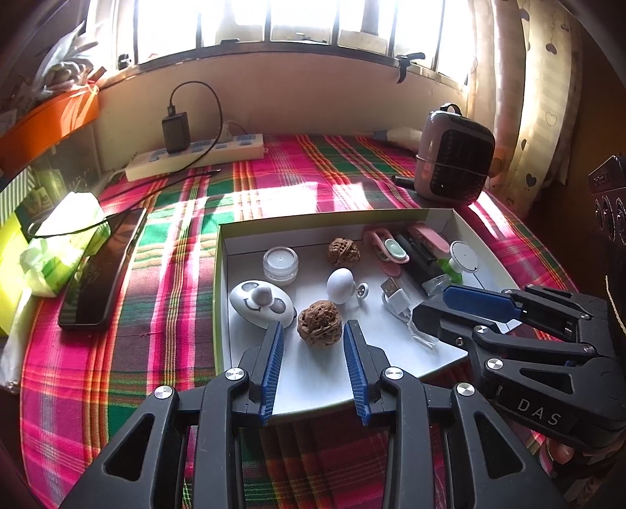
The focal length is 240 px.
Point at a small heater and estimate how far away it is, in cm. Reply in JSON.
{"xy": [453, 156], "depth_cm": 25.2}
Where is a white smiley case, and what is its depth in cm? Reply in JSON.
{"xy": [261, 303], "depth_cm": 14.6}
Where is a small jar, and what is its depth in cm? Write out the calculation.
Location: (280, 265)
Endpoints: (263, 267), (298, 267)
Size in pixels = 298 - 263 = 35 px
Physical size ~ 2.6 cm
Distance = focal length * physical size / size in pixels = 240 * 2.6 / 35 = 17.8 cm
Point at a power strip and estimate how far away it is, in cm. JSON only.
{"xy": [195, 154], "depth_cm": 32.8}
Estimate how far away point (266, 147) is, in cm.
41.1
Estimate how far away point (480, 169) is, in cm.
25.7
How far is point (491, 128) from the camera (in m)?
0.362
